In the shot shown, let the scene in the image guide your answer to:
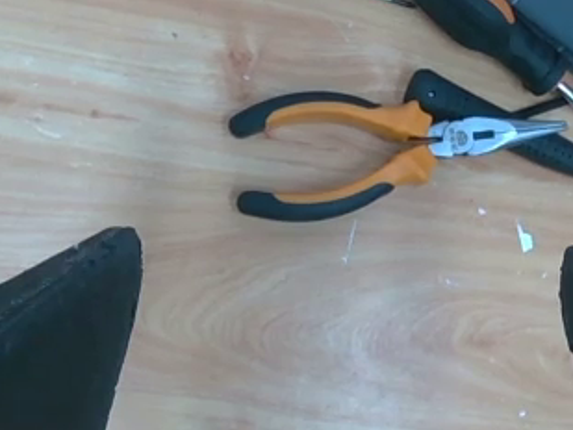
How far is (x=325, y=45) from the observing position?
0.350 metres

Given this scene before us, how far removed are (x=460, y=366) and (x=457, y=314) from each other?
2.5 cm

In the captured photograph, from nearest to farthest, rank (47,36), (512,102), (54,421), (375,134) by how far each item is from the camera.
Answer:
(54,421), (47,36), (375,134), (512,102)

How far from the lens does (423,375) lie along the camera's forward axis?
1.146 ft

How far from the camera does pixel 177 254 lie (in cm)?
32.9

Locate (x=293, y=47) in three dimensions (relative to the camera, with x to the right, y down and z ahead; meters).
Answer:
(0.004, -0.081, 0.346)

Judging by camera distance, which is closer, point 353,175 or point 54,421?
point 54,421

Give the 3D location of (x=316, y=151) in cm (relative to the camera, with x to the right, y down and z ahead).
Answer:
(1.5, -3.1, 34.6)

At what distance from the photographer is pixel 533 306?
36.4 cm

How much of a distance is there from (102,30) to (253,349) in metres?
0.159

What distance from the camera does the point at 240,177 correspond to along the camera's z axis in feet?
1.106

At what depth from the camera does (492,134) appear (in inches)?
13.44

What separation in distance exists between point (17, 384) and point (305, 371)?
0.245m

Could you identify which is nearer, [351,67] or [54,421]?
[54,421]

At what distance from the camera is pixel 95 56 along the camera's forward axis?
327 millimetres

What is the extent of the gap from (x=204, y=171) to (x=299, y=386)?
0.107 m

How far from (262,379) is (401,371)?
0.219ft

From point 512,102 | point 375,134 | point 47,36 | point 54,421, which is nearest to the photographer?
point 54,421

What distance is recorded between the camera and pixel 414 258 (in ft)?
1.155

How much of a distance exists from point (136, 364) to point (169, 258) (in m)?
0.047

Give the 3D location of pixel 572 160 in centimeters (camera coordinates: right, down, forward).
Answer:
(14.6, -2.8, 35.8)

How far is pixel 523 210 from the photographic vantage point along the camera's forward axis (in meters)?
0.366

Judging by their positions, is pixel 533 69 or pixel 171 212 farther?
pixel 533 69
